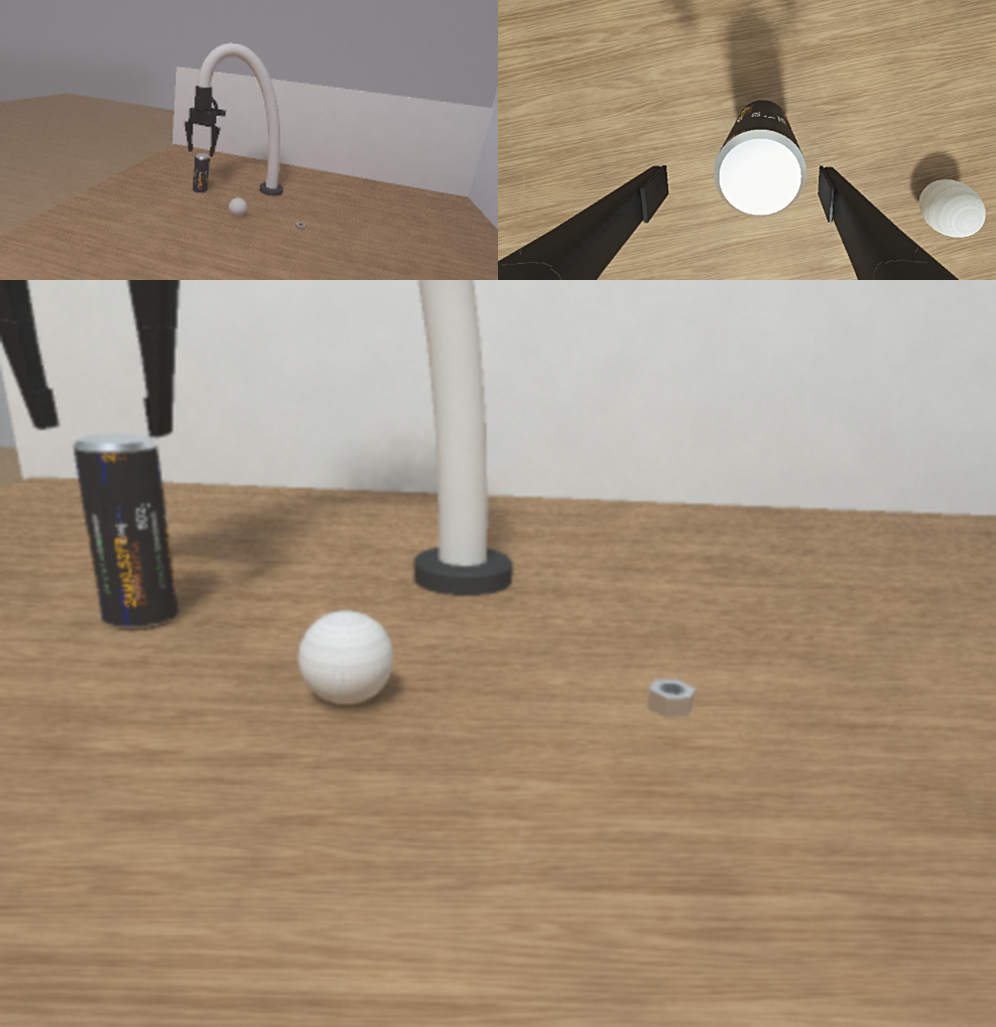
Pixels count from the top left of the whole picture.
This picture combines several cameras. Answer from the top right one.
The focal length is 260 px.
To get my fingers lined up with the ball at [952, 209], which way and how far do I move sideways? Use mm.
Right by 188 millimetres
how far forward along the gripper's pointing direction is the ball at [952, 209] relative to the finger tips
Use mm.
87 millimetres
